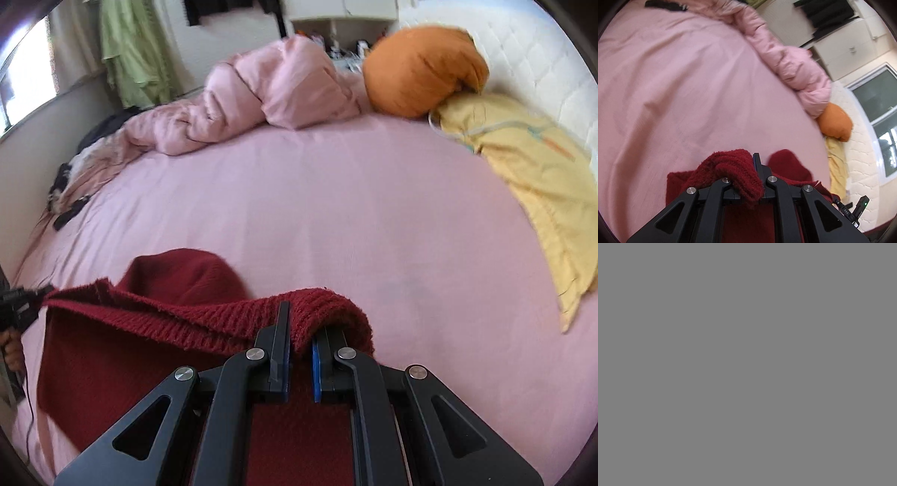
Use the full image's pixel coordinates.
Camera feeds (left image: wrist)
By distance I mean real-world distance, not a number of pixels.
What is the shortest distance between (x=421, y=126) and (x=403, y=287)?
0.435m

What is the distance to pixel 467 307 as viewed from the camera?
0.180m

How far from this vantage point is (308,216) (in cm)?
30.0

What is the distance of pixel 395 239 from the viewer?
0.250 metres

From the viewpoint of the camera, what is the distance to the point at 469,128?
346 mm

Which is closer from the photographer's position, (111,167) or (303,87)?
(303,87)

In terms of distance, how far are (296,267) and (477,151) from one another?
0.449 metres

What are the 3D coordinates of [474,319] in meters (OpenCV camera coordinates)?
(0.176, 0.069, 0.170)

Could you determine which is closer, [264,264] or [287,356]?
[287,356]

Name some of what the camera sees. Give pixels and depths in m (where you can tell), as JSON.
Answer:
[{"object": "bed", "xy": [336, 209], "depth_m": 0.299}, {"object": "crumpled pink duvet", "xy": [254, 101], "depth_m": 0.490}, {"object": "white quilted headboard", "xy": [534, 49]}, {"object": "green garment", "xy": [130, 56]}, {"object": "orange pillow", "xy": [422, 71], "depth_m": 0.322}, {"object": "yellow pillow", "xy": [534, 164]}]

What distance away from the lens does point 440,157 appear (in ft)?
1.108

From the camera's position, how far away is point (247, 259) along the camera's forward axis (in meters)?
0.275

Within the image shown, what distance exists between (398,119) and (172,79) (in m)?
1.323

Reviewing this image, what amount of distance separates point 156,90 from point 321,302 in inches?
57.39

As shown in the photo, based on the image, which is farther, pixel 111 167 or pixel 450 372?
pixel 111 167

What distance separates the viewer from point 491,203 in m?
0.252

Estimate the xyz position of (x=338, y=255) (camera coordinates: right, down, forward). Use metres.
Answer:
(0.046, 0.006, 0.252)

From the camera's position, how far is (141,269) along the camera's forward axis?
10.56 inches
